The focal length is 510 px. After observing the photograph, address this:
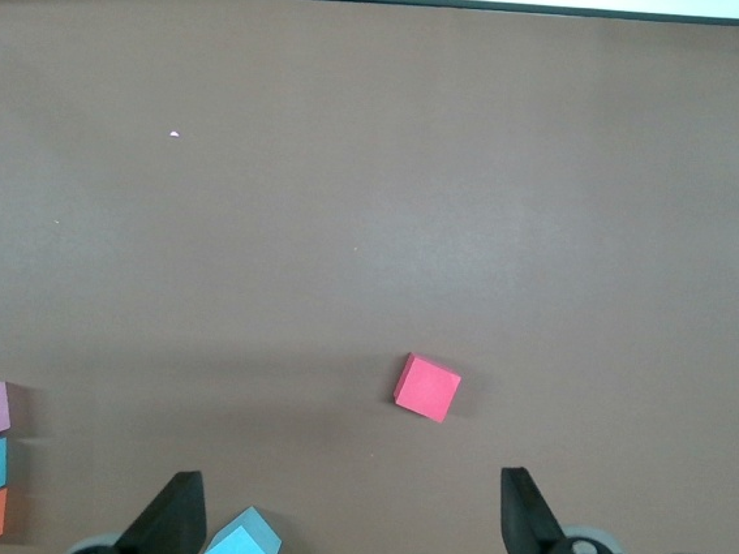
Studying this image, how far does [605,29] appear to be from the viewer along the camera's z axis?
65.1 centimetres

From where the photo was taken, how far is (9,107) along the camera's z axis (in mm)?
662

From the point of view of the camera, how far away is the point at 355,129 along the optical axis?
0.65 meters

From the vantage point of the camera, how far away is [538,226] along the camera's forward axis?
0.65 m

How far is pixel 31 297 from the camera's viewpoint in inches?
25.74

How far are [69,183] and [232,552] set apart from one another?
0.50m

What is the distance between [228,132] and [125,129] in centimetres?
13.2

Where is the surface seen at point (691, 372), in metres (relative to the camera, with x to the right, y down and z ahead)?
(0.421, 0.124, 0.636)

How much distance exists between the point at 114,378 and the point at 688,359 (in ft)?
2.44

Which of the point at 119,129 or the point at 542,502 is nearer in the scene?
the point at 542,502

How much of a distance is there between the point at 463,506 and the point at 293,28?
2.145 feet

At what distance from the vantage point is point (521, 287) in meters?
0.64

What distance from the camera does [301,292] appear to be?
0.65 meters

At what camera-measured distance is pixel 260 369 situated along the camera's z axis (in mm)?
646

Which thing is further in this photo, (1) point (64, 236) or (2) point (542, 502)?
(1) point (64, 236)

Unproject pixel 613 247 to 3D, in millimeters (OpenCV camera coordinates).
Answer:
(316, -39, 642)

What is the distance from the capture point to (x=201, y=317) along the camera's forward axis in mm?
649

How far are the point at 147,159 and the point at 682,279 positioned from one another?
708 millimetres

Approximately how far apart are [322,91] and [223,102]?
0.13 m

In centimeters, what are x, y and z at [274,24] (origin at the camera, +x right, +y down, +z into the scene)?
(-12.2, -32.5, 65.8)

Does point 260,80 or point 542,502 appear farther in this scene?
point 260,80
